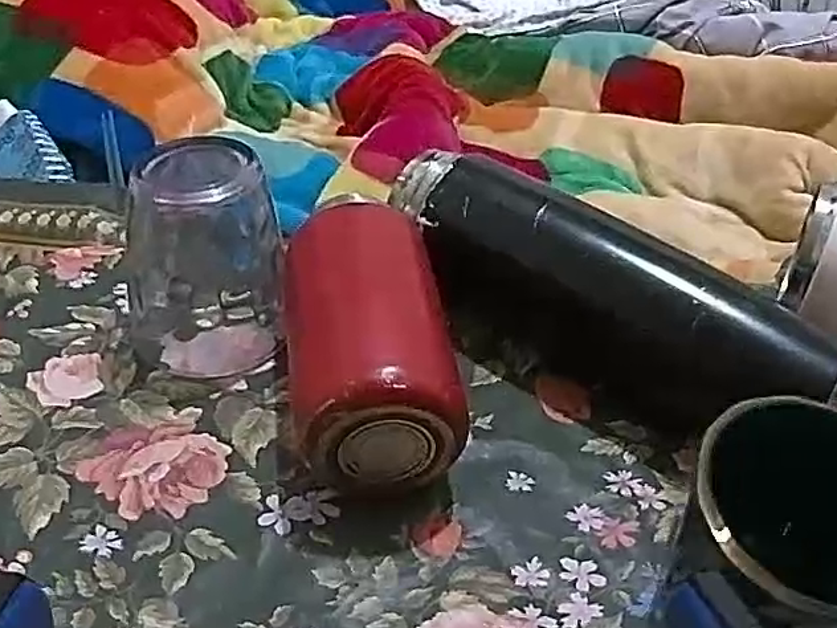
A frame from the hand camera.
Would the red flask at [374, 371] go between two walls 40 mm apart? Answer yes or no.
No.

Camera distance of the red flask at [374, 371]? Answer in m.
~0.265 m.

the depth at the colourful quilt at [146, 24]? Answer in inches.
~28.1 in.

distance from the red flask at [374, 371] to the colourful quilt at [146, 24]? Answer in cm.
~59.2 cm.

